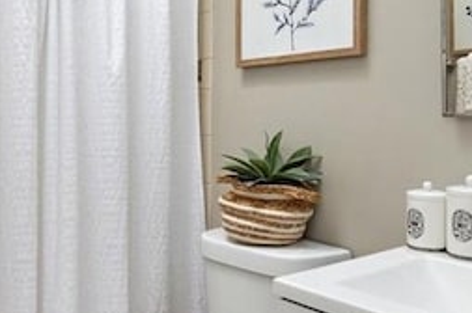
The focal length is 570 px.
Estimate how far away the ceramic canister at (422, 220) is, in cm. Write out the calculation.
Edges: (426, 180), (426, 250)
Actual size ≈ 14.7 cm
Size in the image = 250 - 180 = 70 px
Distance = focal length · actual size / size in the image = 570 · 14.7 / 70 = 119.7 cm
